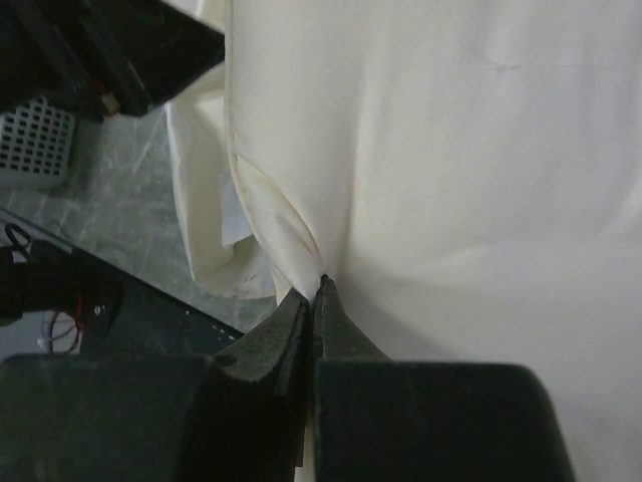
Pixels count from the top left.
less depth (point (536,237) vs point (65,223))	Point (536,237)
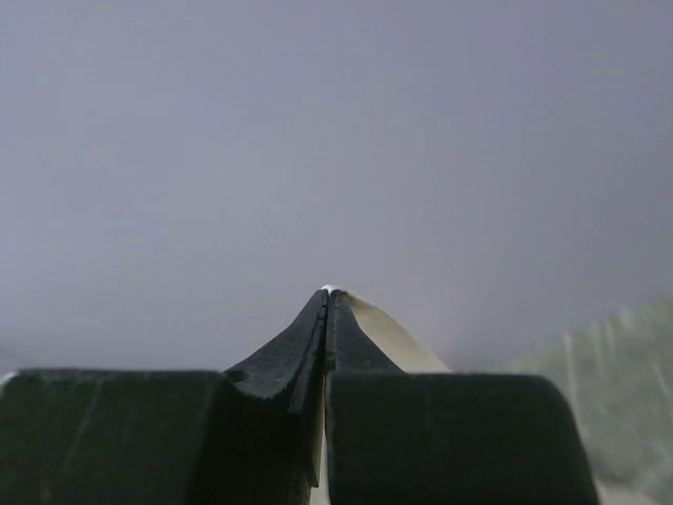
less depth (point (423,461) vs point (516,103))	Point (423,461)
